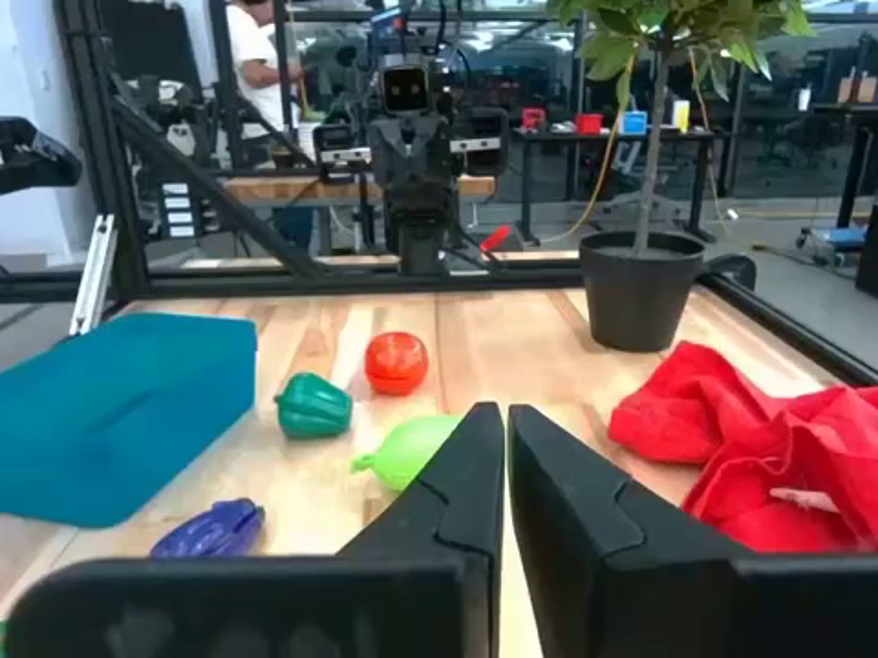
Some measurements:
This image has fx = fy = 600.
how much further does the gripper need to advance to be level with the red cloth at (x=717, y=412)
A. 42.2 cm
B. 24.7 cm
B
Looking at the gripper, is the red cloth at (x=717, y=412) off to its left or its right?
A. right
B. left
A
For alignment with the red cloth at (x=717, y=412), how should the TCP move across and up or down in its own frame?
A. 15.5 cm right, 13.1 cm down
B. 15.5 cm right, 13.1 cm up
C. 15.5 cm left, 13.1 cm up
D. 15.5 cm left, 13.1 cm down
A
